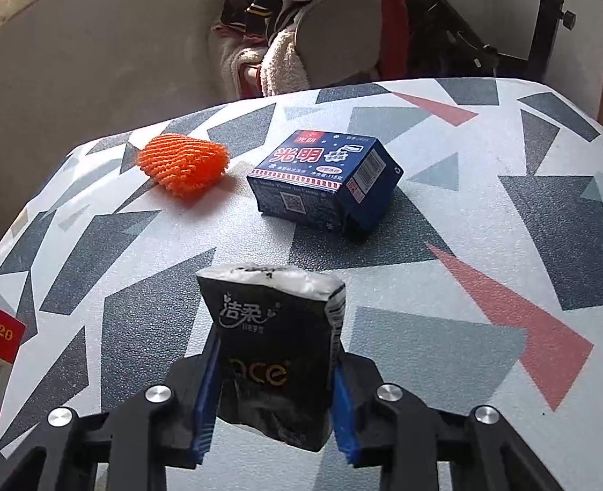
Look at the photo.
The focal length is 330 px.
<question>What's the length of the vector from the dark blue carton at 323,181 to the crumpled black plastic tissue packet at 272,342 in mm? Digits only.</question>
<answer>157</answer>
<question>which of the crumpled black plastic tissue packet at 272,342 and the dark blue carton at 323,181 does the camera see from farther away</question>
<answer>dark blue carton</answer>
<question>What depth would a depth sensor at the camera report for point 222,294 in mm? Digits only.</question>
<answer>100</answer>
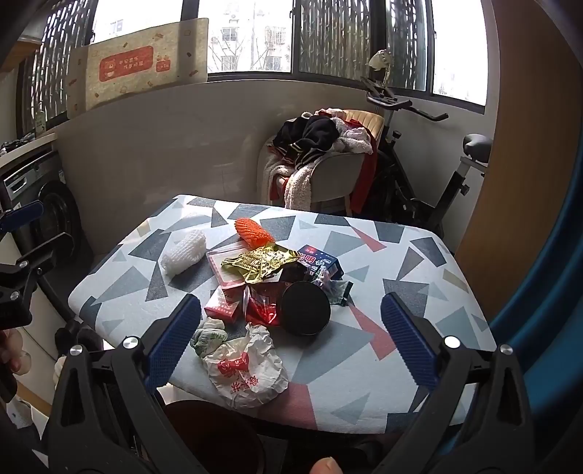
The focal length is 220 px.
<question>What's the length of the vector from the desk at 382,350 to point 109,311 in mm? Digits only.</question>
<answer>542</answer>
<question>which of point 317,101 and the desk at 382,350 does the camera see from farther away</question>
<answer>point 317,101</answer>
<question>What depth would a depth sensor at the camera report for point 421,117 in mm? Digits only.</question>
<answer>1148</answer>
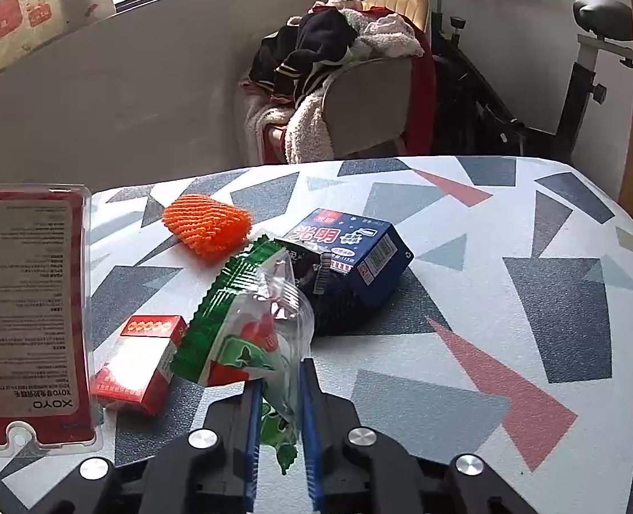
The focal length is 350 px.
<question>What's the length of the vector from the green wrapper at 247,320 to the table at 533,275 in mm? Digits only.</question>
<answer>283</answer>
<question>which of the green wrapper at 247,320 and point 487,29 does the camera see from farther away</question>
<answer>point 487,29</answer>
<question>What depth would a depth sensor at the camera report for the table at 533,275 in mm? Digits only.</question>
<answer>279</answer>
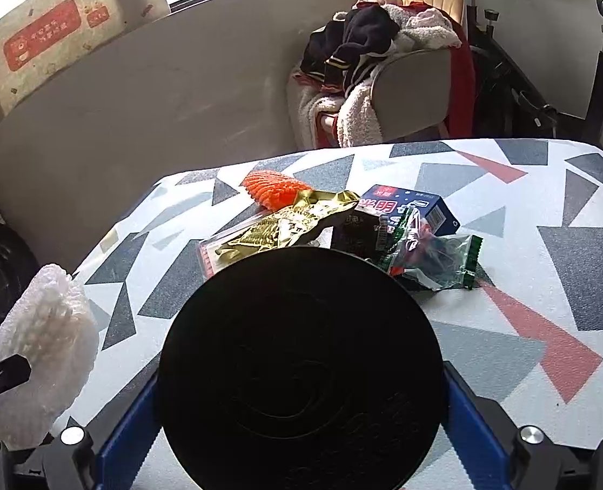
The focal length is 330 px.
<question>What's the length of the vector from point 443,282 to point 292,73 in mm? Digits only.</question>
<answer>1123</answer>
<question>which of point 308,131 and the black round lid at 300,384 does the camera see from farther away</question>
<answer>point 308,131</answer>
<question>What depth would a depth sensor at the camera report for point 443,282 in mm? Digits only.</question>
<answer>274</answer>
